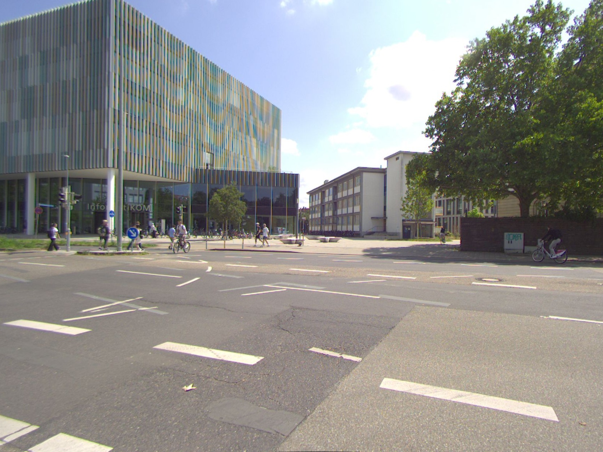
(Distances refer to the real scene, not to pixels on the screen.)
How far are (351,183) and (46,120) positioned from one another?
148 feet

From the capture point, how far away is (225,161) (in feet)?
219

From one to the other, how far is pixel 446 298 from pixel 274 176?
5495cm

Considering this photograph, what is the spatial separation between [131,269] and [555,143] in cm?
2105

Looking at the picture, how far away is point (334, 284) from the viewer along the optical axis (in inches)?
346

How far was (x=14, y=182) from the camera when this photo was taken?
5910 centimetres

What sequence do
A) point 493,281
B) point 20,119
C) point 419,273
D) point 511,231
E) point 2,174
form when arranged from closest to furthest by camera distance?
point 493,281, point 419,273, point 511,231, point 20,119, point 2,174

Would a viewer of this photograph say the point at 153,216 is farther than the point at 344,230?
No

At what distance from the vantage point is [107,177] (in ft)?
150

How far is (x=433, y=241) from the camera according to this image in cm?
3230

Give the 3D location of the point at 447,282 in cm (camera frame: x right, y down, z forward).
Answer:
(369, 137, 919)

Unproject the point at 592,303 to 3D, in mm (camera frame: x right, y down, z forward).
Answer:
(5657, 1436, 6911)

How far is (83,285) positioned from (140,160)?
45.3m

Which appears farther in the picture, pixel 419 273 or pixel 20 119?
pixel 20 119

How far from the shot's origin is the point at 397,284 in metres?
8.68

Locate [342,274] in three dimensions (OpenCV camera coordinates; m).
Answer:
(1.16, 1.31, 10.33)

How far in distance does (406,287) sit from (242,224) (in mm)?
53085

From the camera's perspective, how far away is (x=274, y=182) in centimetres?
6099

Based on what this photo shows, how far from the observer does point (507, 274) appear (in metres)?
10.7

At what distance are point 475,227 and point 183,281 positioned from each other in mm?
22408

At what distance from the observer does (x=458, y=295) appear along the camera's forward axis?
762 centimetres

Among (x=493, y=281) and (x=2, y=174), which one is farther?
(x=2, y=174)

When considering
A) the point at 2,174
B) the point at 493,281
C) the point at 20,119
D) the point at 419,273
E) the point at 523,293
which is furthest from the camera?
the point at 2,174
